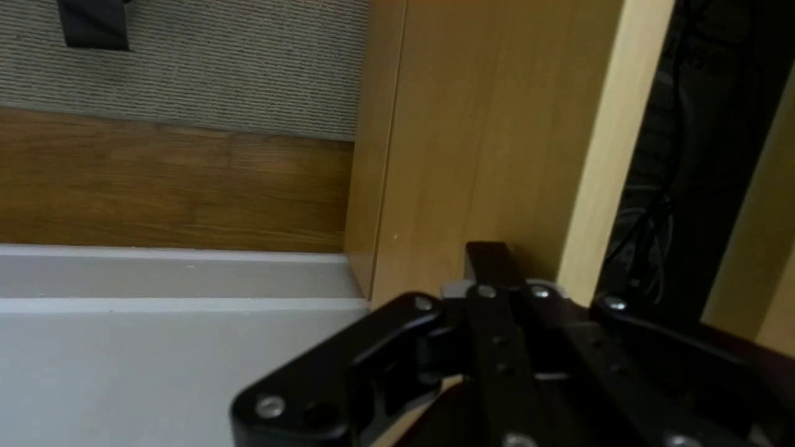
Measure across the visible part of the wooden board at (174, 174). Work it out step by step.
Real span ≈ 20.3 cm
Edge pixels: (172, 246), (176, 127)
Span in pixels = √((176 − 172)² + (246 − 127)²) = 119 px
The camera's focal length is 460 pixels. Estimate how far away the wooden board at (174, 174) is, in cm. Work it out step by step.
Depth = focal length × real span / span in pixels = 460 × 20.3 / 119 = 78.5 cm
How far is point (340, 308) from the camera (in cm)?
71.3
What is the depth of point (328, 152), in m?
0.81
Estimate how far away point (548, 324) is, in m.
0.11
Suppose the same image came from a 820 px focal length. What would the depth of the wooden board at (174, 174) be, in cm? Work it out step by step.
Depth = focal length × real span / span in pixels = 820 × 20.3 / 119 = 139.9 cm
